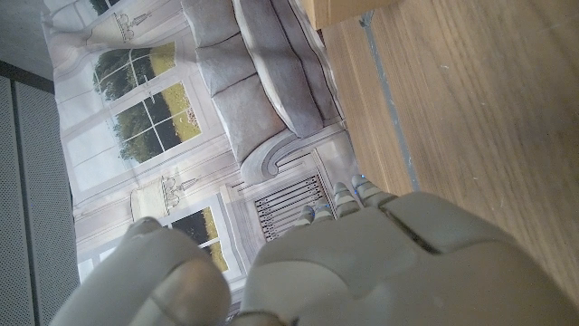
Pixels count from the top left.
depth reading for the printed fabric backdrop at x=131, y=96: 59.8 cm.
